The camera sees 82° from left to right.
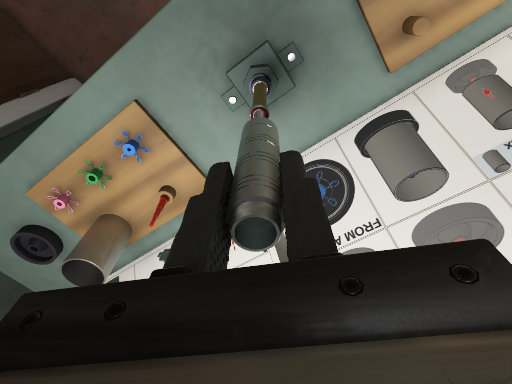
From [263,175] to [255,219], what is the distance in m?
0.023

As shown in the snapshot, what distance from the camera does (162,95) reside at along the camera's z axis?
1.188 ft

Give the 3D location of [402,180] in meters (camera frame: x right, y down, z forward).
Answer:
(0.158, -0.012, 0.315)

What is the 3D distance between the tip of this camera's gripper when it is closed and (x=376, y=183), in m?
0.221

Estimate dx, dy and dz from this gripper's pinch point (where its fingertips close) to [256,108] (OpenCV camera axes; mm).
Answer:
(-1, -56, 77)

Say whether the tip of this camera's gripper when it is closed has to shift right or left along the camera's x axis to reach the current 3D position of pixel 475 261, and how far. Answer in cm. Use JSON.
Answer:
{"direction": "right", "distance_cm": 4.2}

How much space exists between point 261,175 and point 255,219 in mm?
23

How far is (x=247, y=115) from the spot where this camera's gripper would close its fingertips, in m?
0.238

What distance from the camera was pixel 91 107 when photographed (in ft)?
1.221

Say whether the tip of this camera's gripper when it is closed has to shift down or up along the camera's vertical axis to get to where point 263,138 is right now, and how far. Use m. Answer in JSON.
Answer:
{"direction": "up", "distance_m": 0.020}

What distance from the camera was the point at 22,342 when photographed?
0.062 metres

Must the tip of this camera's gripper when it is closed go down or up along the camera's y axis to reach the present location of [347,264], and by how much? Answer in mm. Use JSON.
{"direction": "down", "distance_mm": 25}

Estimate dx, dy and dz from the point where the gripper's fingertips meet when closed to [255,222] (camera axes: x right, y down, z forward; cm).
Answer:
(-0.1, 2.4, -1.6)

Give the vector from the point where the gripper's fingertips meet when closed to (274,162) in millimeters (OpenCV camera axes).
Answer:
(8, -5, -8)

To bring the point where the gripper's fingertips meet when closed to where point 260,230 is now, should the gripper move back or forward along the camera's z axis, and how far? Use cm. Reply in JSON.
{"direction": "back", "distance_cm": 2.5}

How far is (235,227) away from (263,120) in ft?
0.308

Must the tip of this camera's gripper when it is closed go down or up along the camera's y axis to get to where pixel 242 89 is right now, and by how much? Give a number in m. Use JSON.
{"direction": "up", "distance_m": 0.112}

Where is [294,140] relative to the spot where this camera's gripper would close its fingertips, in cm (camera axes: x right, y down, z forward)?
(5.0, -5.9, 23.8)

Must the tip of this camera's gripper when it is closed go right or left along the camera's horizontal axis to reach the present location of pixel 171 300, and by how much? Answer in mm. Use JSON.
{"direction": "left", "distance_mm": 19}

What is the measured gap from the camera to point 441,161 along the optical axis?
30.1 cm
